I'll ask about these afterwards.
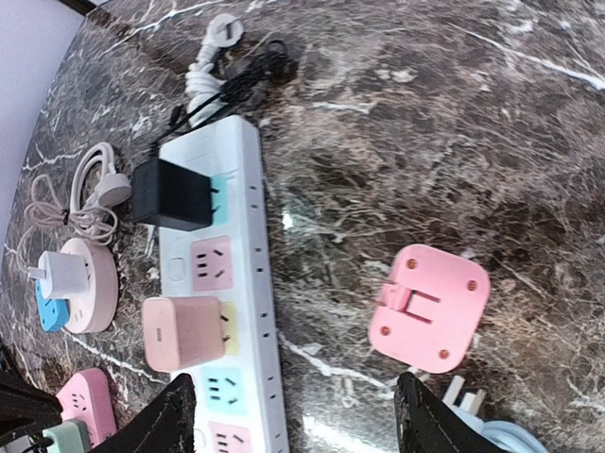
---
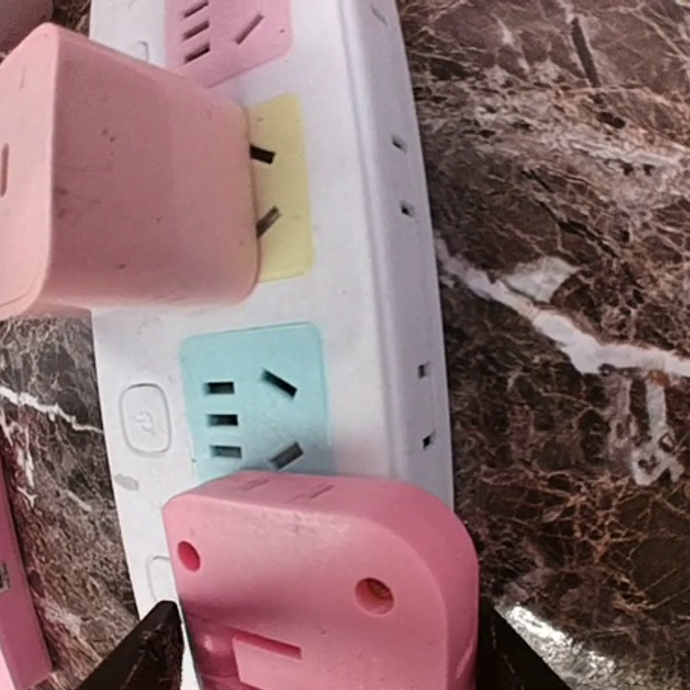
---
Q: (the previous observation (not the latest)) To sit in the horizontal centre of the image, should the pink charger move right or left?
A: left
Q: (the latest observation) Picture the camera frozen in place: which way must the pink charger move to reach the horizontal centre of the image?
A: right
